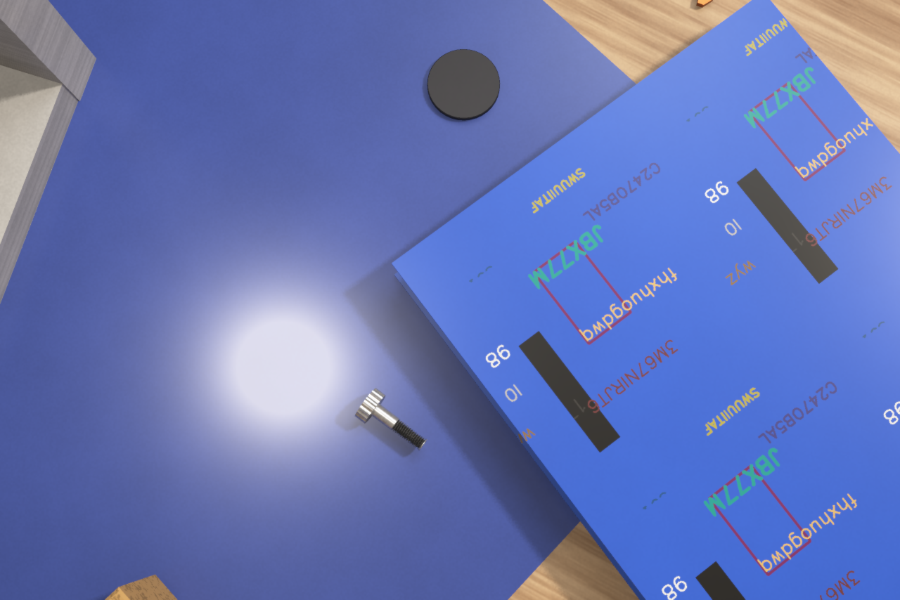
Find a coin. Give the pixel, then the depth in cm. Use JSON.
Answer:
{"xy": [463, 84], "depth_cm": 32.0}

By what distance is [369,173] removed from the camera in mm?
317

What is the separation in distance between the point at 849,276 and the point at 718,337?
4.0 cm

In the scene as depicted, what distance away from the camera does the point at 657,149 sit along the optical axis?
30.1 centimetres

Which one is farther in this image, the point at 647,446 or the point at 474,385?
the point at 474,385

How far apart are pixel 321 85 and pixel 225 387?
92mm

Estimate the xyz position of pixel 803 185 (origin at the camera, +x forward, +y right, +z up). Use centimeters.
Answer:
(29.9, 9.6, 3.1)

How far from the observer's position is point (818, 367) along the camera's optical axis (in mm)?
291

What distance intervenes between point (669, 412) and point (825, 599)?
0.062m

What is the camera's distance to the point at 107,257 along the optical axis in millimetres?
313

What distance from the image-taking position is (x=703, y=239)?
297mm

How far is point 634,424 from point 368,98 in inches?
4.77

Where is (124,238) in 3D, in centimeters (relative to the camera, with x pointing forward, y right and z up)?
(31.4, -9.3, 1.8)

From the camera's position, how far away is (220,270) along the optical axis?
1.026ft

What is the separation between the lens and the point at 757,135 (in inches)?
11.87

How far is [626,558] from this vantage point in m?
0.283
